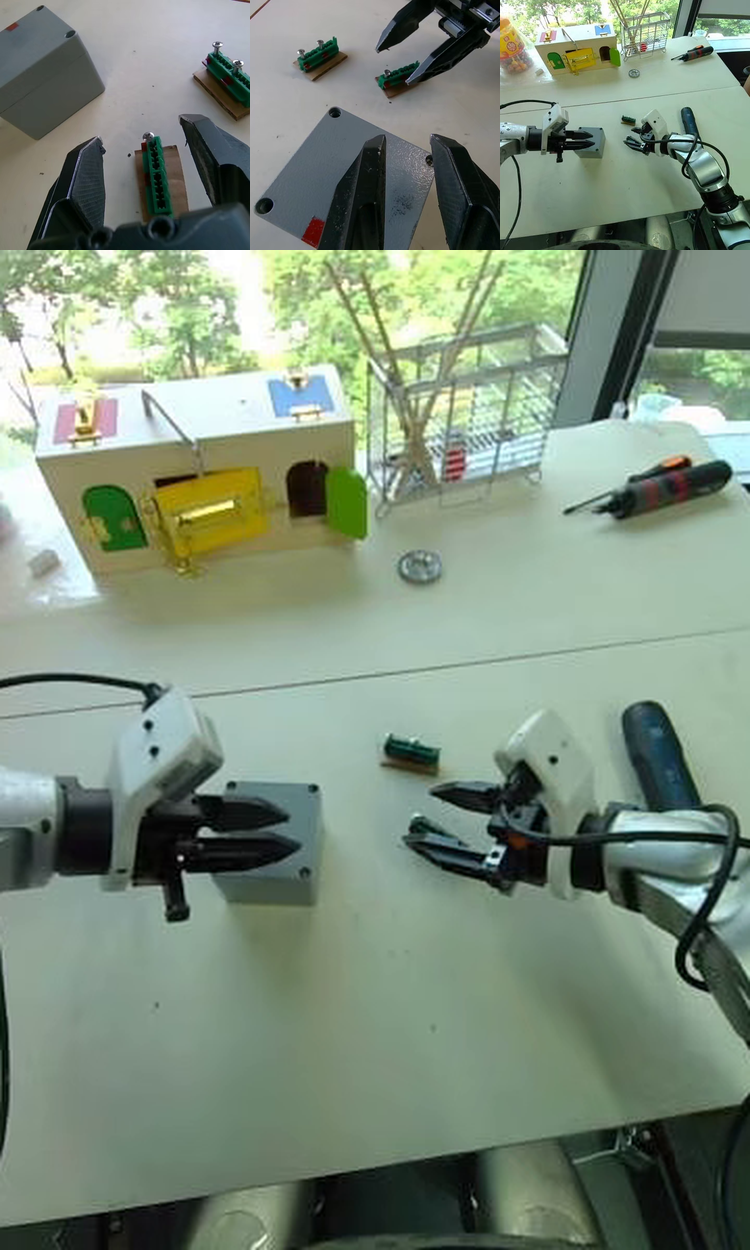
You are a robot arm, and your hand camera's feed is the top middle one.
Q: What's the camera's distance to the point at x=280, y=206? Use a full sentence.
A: Measured from the camera, the point at x=280, y=206 is 4.1 in away.
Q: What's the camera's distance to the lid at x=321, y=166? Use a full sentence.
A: Measured from the camera, the lid at x=321, y=166 is 4.5 in away.
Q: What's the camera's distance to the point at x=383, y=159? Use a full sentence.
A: Measured from the camera, the point at x=383, y=159 is 3.1 in away.
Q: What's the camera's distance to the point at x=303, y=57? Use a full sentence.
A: Measured from the camera, the point at x=303, y=57 is 7.9 in away.
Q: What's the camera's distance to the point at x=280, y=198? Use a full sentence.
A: Measured from the camera, the point at x=280, y=198 is 4.1 in away.
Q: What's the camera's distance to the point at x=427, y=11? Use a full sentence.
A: Measured from the camera, the point at x=427, y=11 is 7.6 in away.
